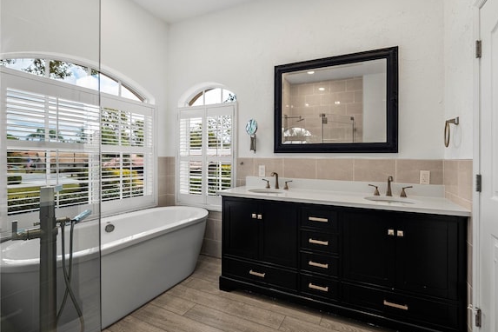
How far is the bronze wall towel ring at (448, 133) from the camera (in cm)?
194.8
